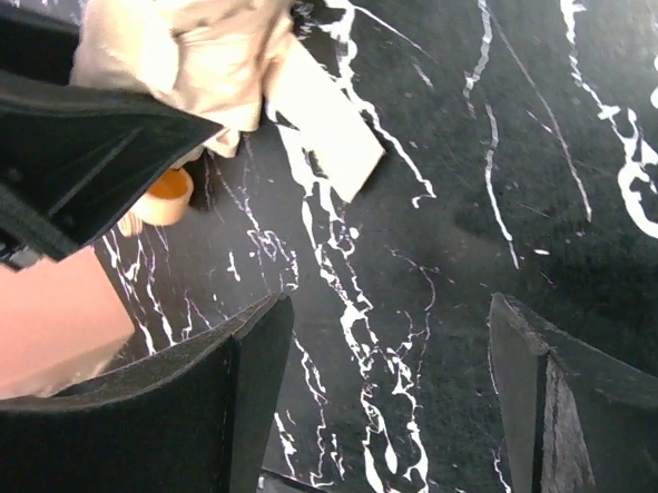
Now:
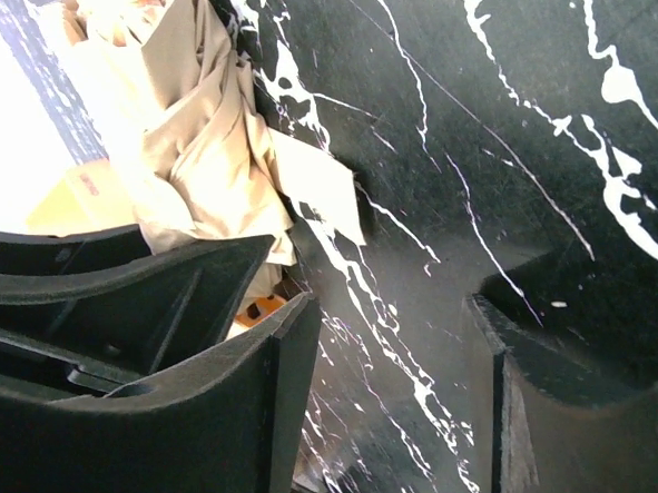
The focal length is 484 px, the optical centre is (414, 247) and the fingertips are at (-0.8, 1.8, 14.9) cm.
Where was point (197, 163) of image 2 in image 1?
[214, 39]
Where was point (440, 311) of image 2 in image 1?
[412, 241]
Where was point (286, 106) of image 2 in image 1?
[310, 5]
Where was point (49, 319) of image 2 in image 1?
out of view
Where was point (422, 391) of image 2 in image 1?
[352, 315]
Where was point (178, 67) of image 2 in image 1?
out of view
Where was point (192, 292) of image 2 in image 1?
[123, 147]
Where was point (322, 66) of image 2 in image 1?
out of view
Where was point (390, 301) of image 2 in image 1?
[354, 224]
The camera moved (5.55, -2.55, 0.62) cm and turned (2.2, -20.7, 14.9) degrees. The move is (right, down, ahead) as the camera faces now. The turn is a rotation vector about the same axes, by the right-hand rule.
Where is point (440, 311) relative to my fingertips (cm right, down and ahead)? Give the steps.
Match in image 1: (412, 241)
Lens distortion: small
Without the rotation = (412, 241) rotated by (-2.2, 20.7, -14.9) degrees = (593, 237)
Shift in x = 593 - 440 = 153 px
Pixels from centre = 593 - 414 = 179 px
Depth = (focal length * move right - pixels from centre * move ahead) / shift = (484 * 5.55 - 179 * 0.62) / 153 = (2686.2 - 110.98) / 153 = 2575.22 / 153 = 16.8 cm
Right of the camera = (x - centre x) * depth / focal length = (440 - 414) * 16.8 / 484 = 0.9 cm
Down from the camera = (y - centre y) * depth / focal length = (311 - 247) * 16.8 / 484 = 2.2 cm
Offset = (right, down, depth) - fingertips = (0.9, 2.2, 16.8) - (-0.8, 1.8, 14.9) = (1.7, 0.4, 1.9) cm
Would the fingertips close on that exact spot? maybe
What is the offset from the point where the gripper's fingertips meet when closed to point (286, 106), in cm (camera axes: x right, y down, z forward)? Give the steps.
Match in image 1: (310, 5)
Lens distortion: small
Without the rotation = (310, 5) rotated by (-2.2, 20.7, -14.9) degrees = (432, 46)
Shift in x = 432 - 286 = 146 px
Pixels from centre = 432 - 414 = 18 px
Depth = (focal length * move right - pixels from centre * move ahead) / shift = (484 * 5.55 - 18 * 0.62) / 146 = (2686.2 - 11.16) / 146 = 2675.04 / 146 = 18.3 cm
Right of the camera = (x - centre x) * depth / focal length = (286 - 414) * 18.3 / 484 = -4.8 cm
Down from the camera = (y - centre y) * depth / focal length = (106 - 247) * 18.3 / 484 = -5.3 cm
Offset = (right, down, depth) - fingertips = (-4.8, -5.3, 18.3) - (-0.8, 1.8, 14.9) = (-4.0, -7.1, 3.4) cm
Would the fingertips close on that exact spot? no
